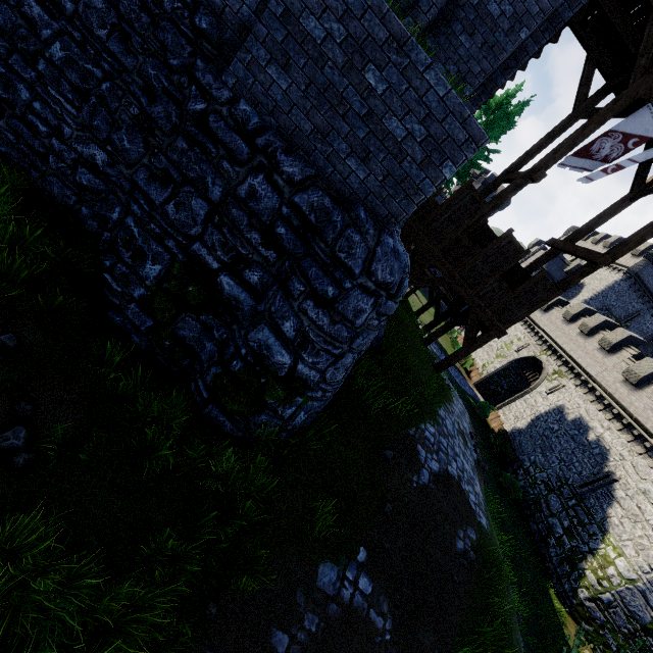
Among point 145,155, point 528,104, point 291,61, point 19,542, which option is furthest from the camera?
point 528,104

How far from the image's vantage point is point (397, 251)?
545 cm

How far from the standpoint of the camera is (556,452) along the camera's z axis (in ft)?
73.1

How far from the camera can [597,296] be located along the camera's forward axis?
132ft

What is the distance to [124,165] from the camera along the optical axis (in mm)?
5457

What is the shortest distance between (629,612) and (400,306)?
17.5 meters

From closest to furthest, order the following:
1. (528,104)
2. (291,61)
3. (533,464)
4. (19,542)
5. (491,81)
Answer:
1. (19,542)
2. (291,61)
3. (491,81)
4. (533,464)
5. (528,104)

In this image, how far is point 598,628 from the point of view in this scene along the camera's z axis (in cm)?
1552

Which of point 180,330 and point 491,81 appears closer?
point 180,330

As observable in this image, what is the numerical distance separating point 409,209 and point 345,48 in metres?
2.38

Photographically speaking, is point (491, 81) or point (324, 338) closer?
point (324, 338)

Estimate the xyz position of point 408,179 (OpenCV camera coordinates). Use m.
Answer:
(1.27, -2.29, 5.06)

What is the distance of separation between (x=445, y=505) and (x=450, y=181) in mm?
30122

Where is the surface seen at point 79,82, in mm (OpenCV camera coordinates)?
(-3878, -3830, 5117)

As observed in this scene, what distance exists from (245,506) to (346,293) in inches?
148

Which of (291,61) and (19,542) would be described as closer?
(19,542)

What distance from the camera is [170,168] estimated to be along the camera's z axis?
17.5ft

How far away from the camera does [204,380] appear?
5965 mm

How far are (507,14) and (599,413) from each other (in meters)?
24.3

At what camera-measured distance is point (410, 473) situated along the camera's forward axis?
25.9ft

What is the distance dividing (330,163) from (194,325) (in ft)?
11.9

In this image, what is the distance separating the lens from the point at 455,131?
15.5ft

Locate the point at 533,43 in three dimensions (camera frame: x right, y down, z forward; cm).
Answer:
(567, -777, 896)
